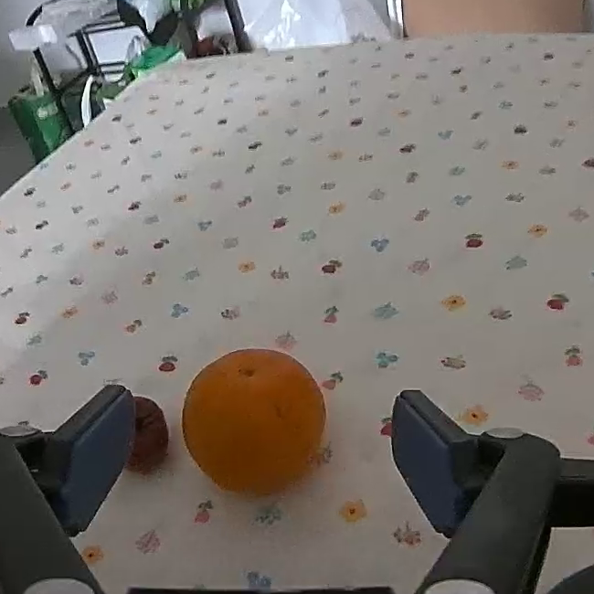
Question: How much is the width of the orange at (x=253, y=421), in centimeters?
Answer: About 4.0 centimeters

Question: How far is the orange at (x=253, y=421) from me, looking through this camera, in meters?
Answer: About 0.177 meters

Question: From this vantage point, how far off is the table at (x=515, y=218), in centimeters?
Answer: About 26.1 centimeters

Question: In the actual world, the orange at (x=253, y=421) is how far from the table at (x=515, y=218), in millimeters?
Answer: About 145 millimeters

